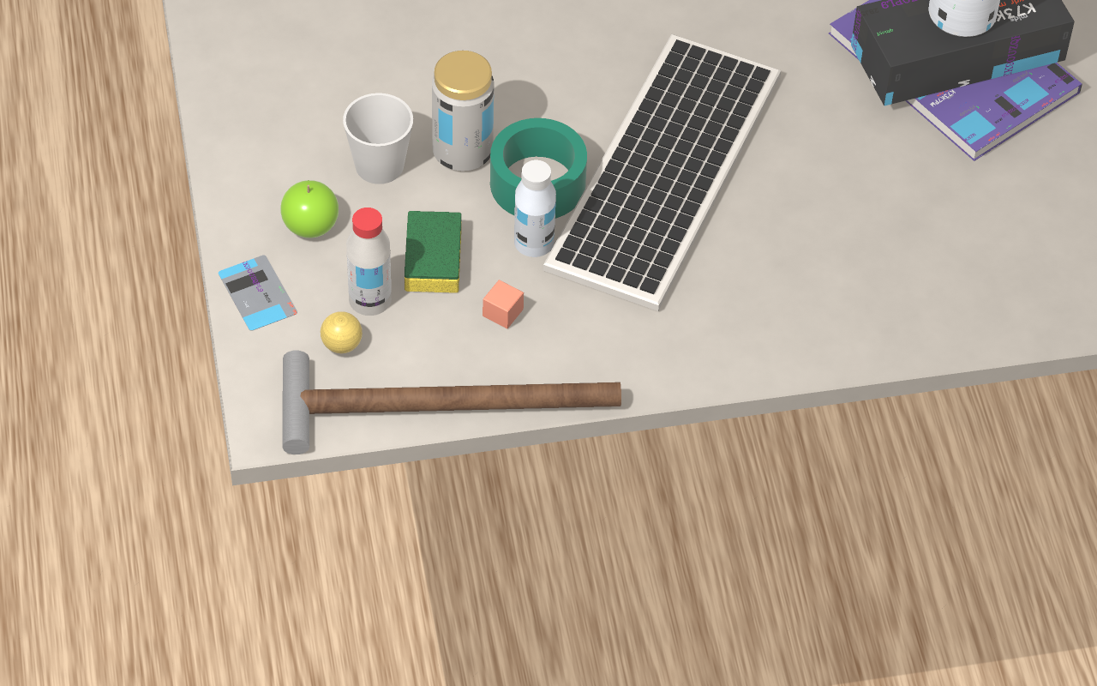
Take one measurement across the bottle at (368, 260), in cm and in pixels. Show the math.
Actual size ~ 4.3 cm
Edge pixels: (347, 262), (389, 260)
Size in the image = sqrt((389 - 347)**2 + (262 - 260)**2) = 42 px
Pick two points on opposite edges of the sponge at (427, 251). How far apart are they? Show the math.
Actual size ~ 5.6 cm
Edge pixels: (406, 251), (460, 252)
Size in the image = sqrt((460 - 406)**2 + (252 - 251)**2) = 54 px
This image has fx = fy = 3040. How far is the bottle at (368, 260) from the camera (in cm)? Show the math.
Depth = focal length * actual size / size in the image = 3040 * 4.3 / 42 = 311.2 cm
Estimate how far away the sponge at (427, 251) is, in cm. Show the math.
Depth = focal length * actual size / size in the image = 3040 * 5.6 / 54 = 315.3 cm
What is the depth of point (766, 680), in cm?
388.6
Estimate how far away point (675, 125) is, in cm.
328.2
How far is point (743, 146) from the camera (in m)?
3.283
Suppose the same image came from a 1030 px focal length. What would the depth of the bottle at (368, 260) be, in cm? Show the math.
Depth = focal length * actual size / size in the image = 1030 * 4.3 / 42 = 105.5 cm
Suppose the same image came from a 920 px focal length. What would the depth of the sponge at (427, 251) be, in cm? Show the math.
Depth = focal length * actual size / size in the image = 920 * 5.6 / 54 = 95.4 cm
